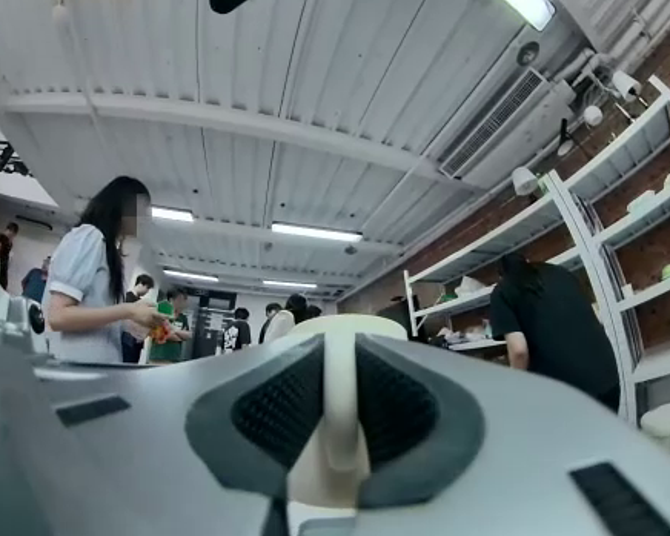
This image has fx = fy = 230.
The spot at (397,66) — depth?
1.41 m
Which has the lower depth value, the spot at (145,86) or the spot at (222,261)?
the spot at (145,86)
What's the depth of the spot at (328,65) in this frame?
1.40 m
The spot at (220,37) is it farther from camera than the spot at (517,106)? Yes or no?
no
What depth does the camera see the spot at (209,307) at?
6.33 m
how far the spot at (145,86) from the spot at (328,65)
1.73 m
